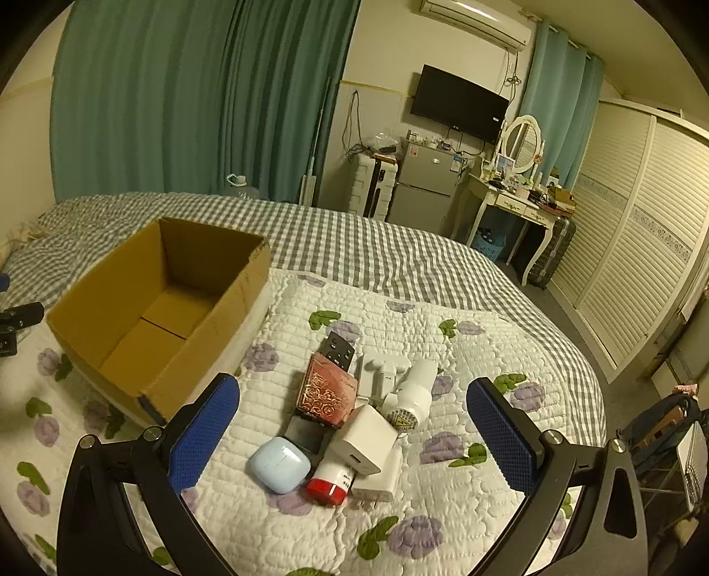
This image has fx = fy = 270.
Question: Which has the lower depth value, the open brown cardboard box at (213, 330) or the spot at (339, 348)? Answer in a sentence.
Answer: Of the spot at (339, 348) and the open brown cardboard box at (213, 330), the one nearer the lens is the open brown cardboard box.

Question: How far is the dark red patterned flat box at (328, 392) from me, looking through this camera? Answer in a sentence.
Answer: The estimated depth of the dark red patterned flat box at (328, 392) from the camera is 0.273 m.

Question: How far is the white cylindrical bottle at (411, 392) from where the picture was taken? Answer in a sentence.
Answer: The distance from the camera to the white cylindrical bottle at (411, 392) is 0.257 m.

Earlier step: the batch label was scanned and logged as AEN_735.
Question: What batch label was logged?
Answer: The batch label logged was AEN_735.

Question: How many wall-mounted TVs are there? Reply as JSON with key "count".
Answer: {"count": 1}

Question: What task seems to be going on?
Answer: Packing small items into a box

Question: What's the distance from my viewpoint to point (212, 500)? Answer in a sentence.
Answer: The range from the camera to point (212, 500) is 0.170 m.

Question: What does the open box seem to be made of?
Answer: Brown cardboard

